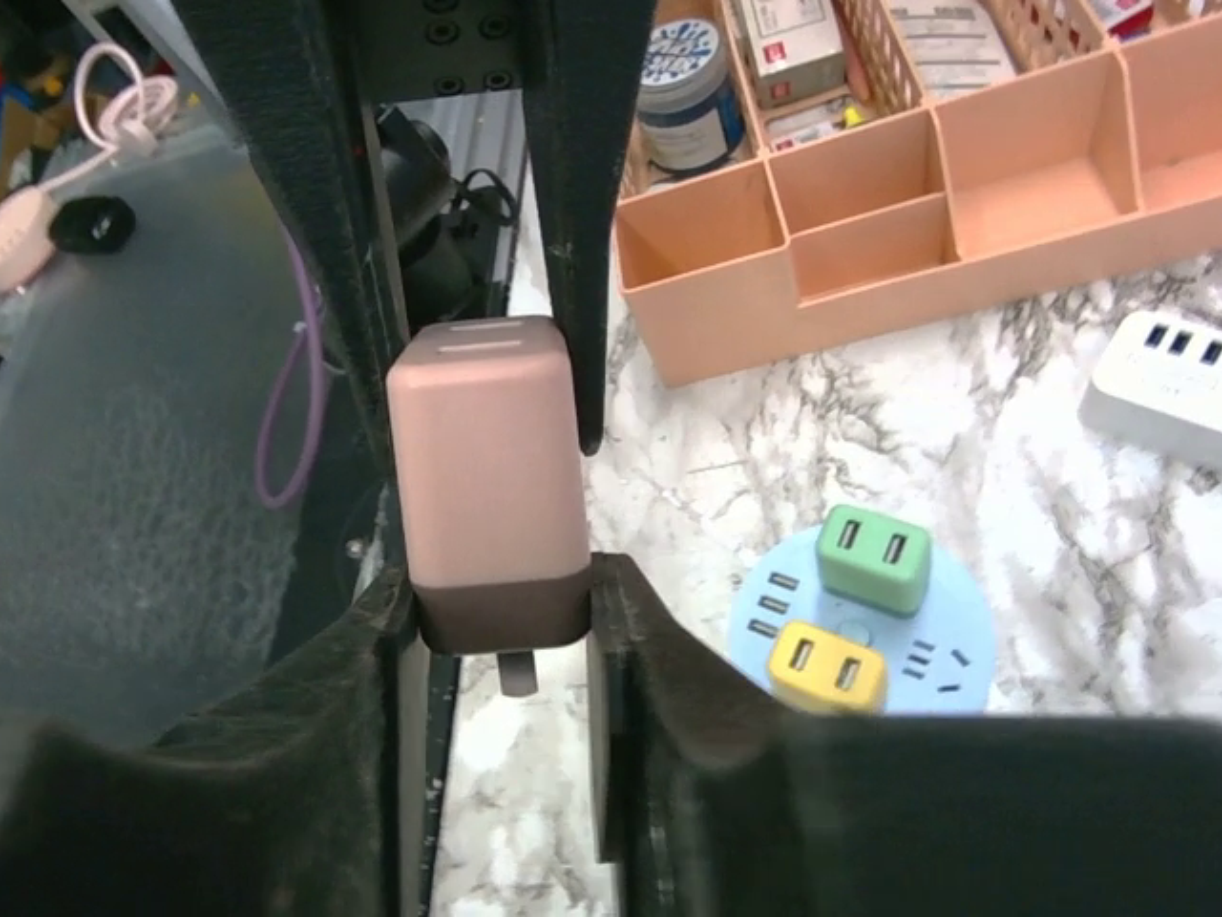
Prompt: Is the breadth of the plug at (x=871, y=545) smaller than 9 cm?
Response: yes

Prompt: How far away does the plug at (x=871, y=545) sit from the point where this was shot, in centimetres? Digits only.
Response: 32.1

